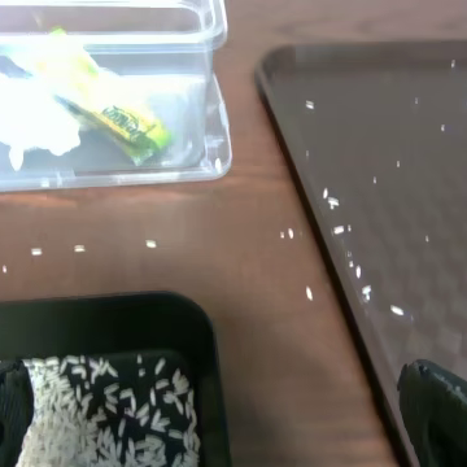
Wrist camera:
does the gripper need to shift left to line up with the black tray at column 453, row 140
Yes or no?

no

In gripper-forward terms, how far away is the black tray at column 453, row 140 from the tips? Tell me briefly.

26.2 centimetres from the fingertips.

